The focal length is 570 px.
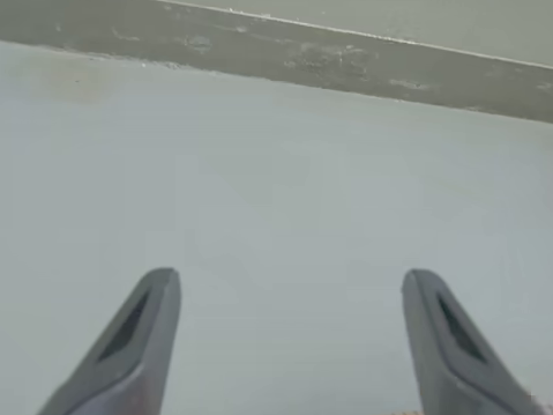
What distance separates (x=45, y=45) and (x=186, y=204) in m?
0.218

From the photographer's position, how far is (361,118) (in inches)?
22.77

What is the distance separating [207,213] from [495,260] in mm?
265

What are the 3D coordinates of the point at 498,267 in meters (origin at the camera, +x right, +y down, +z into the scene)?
(0.201, 0.055, 0.512)

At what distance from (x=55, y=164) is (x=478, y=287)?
383mm

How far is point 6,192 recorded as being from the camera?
1.511 ft

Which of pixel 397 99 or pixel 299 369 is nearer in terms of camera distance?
pixel 299 369

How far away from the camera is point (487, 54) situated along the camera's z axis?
56.0cm

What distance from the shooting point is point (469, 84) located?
1.929ft

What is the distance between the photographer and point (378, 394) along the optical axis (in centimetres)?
42.6

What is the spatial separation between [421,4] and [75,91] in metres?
0.349

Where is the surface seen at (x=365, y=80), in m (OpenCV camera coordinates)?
(0.089, -0.127, 0.583)

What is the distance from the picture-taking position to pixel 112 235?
1.504ft

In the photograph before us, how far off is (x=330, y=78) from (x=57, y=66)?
0.868 ft

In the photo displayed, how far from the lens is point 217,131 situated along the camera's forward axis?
0.536 meters

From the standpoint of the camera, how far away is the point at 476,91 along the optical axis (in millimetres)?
593

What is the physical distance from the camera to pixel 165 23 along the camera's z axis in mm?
531

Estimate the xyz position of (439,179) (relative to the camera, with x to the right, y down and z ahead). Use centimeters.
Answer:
(15.8, -2.7, 55.6)

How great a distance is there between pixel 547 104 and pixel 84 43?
475mm
